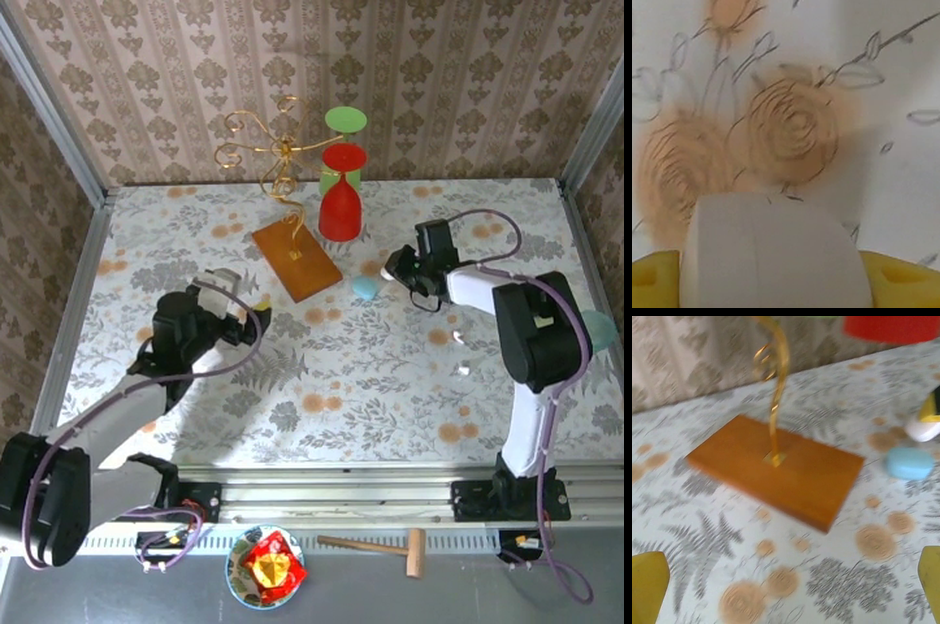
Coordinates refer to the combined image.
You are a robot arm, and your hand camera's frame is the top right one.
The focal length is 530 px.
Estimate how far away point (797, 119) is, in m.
0.131
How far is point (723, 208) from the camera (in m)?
0.085
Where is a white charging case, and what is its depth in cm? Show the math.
Pixel: (767, 261)
Edges: (681, 300), (870, 300)
Size in the image = 870 - 681 = 189 px
Real size ~ 2.7 cm
Depth = focal length * real size / size in the image = 530 * 2.7 / 189 = 7.6 cm
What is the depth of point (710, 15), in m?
0.149
